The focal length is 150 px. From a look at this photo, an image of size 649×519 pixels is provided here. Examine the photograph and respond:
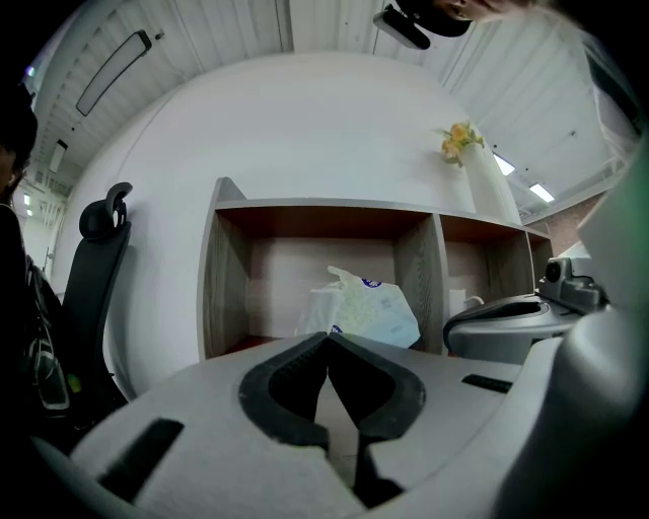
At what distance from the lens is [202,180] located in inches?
13.23

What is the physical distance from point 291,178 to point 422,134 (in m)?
0.480

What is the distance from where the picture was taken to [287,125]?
0.374 metres

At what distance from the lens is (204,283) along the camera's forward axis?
0.159 m

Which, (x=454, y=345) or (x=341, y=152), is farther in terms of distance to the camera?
(x=341, y=152)

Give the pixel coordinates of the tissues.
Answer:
(369, 305)

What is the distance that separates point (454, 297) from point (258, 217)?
1.046 ft

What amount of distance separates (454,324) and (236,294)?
28.8cm

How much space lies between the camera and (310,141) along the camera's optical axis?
0.360 meters

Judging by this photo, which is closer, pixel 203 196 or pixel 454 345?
pixel 454 345

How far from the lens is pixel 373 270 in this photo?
301 mm

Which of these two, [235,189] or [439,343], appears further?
[235,189]

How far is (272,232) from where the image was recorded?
27.6cm

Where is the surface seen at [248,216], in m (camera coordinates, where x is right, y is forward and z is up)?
(-0.109, 0.201, 0.061)

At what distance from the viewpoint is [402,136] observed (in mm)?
378

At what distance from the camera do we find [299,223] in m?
0.236

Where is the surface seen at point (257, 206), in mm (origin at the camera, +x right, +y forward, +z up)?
(-86, 177, 66)

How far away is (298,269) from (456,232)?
0.327 metres
